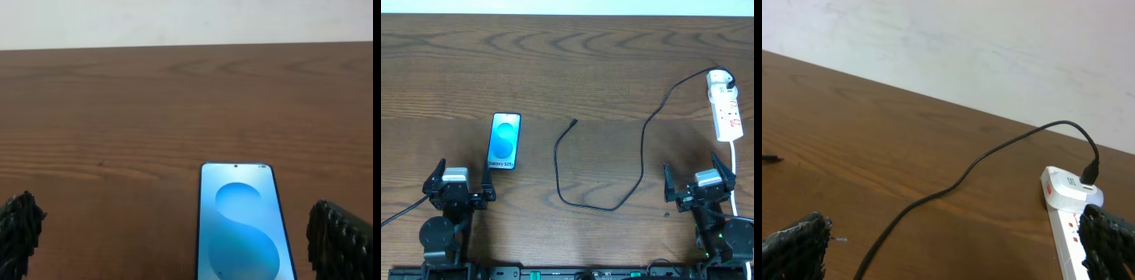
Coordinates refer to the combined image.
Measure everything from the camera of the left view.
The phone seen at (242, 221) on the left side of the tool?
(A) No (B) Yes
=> A
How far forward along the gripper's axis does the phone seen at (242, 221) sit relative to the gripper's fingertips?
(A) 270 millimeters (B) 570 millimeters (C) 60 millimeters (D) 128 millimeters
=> D
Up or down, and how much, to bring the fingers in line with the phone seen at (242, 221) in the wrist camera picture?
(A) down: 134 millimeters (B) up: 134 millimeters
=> A
